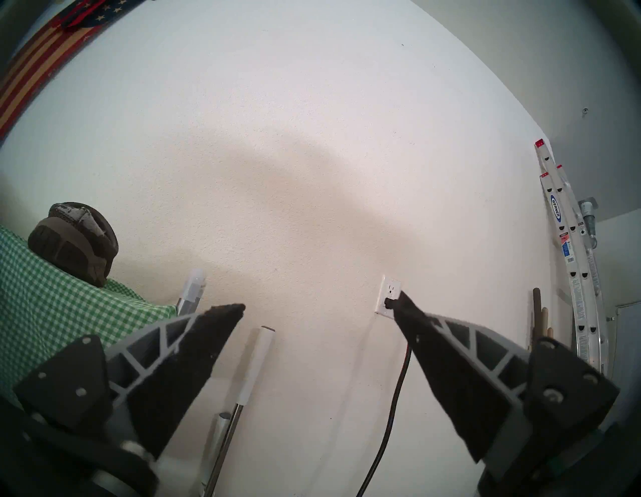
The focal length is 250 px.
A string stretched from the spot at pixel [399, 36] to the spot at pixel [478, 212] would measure 98.0 centimetres.
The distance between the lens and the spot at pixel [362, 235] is 69.8 centimetres.
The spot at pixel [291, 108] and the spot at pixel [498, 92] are 173.8 centimetres apart.
